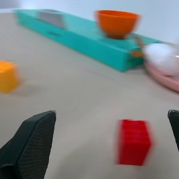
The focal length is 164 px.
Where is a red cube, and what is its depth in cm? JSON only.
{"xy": [133, 141], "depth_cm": 13.6}
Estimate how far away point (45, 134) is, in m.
0.082
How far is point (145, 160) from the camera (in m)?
0.150
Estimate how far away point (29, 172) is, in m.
0.062
